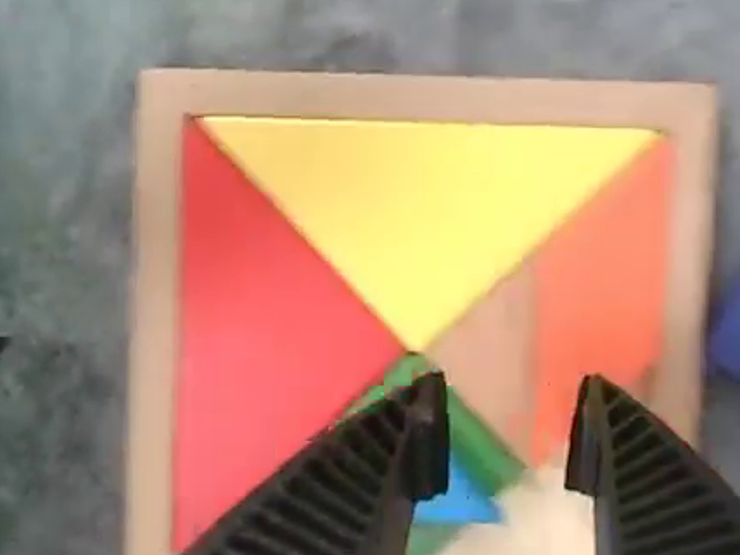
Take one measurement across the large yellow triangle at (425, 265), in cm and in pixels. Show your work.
True size ≈ 4.8 cm
Endpoints: (423, 347), (429, 124)
Size in the image = √((429 − 423)² + (347 − 124)²) = 223 px
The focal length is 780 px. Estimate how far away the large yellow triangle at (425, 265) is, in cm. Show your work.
Depth = focal length × true size ÷ size in the image = 780 × 4.8 ÷ 223 = 16.8 cm
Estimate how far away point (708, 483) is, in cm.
10.1
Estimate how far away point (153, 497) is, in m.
0.170
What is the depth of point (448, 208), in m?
0.168
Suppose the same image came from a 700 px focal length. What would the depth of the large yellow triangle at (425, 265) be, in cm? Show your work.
Depth = focal length × true size ÷ size in the image = 700 × 4.8 ÷ 223 = 15.1 cm
